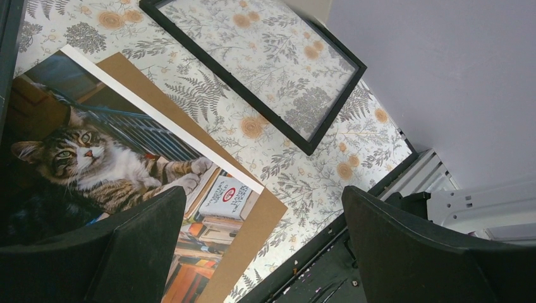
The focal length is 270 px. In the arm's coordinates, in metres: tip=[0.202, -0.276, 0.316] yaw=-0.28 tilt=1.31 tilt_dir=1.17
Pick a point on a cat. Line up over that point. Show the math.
Cat: pixel (110, 178)
Where the gripper would land: (182, 241)
Error right in the picture ≈ -0.112 m
Error up in the picture ≈ 0.081 m
Picture right, in the arm's axes = (cos(yaw), sin(yaw)) = (cos(-0.28), sin(-0.28)) = (0.961, -0.276)
Picture up, in the arm's axes = (-sin(yaw), cos(yaw)) = (0.276, 0.961)
Move = error right * picture right + error up * picture up = -0.112 * (0.961, -0.276) + 0.081 * (0.276, 0.961) = (-0.085, 0.109) m
Target = tip + move = (0.202, -0.276) + (-0.085, 0.109) = (0.117, -0.167) m
Distance to move = sqrt((-0.085)^2 + 0.109^2) = 0.138 m
Already lined up (within 0.02 m)? 0.138 >= 0.02, so no
